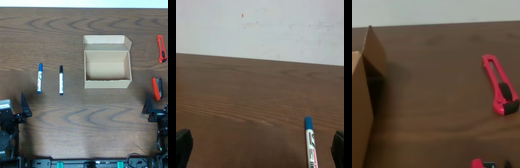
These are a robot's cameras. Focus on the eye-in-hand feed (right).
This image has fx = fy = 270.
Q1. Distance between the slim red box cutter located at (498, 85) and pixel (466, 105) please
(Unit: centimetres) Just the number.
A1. 5.9

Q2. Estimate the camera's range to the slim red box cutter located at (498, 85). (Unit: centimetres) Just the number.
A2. 39.7

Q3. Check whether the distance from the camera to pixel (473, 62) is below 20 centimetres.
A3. No.

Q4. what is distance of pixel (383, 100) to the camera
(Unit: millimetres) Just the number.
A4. 397

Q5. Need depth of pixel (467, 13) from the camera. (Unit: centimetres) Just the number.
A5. 59.9

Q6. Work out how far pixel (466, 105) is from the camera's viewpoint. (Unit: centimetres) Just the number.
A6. 38.0

